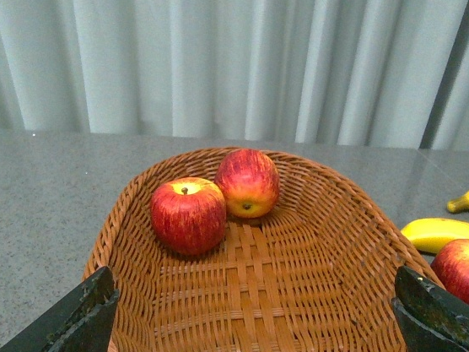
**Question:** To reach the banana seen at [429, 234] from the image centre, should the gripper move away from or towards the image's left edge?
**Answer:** away from

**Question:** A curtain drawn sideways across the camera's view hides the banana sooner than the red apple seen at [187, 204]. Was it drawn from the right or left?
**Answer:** right

